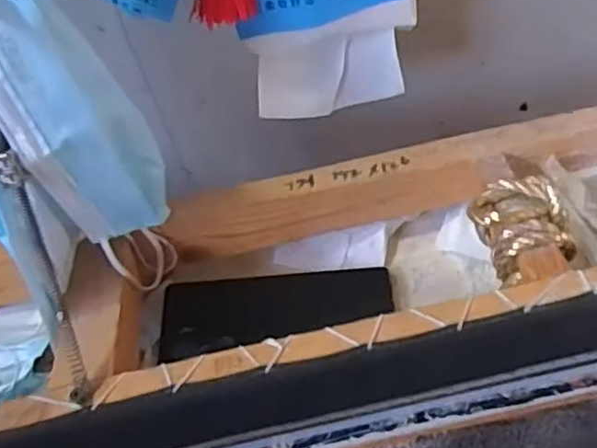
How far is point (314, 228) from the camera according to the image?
48.8cm

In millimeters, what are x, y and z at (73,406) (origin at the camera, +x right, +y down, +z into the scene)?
(-119, 97, 362)

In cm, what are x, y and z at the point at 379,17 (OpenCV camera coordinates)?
(5.6, -14.0, 45.6)

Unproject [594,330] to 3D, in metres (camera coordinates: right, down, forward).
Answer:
(0.165, 0.059, 0.364)

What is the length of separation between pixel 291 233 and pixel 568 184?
20.2 centimetres

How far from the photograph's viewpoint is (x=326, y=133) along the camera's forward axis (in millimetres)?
677

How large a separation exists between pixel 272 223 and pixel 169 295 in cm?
8.9

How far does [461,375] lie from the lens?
0.367m

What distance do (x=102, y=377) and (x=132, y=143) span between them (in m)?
0.129

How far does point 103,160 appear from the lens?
367 mm

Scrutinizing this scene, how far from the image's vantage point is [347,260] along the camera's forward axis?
1.647 ft

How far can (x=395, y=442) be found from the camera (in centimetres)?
40.3

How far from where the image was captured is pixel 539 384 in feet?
1.312

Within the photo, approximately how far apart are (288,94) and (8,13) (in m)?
0.199

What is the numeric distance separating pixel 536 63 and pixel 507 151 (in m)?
0.223

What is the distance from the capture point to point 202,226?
0.480 m

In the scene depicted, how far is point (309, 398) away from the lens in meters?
0.364

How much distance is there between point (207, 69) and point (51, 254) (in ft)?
0.844
